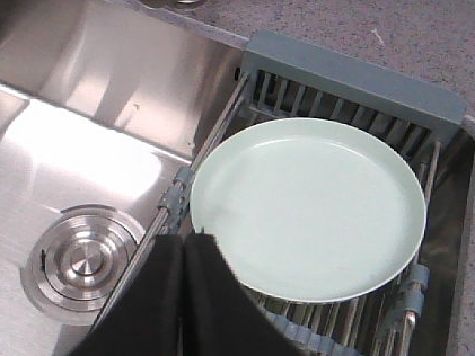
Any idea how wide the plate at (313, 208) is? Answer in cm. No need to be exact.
18 cm.
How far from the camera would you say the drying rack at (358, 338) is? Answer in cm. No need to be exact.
42 cm.
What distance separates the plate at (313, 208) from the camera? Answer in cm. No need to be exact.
46 cm.
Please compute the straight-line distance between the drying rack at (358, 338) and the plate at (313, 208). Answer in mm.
102 mm.
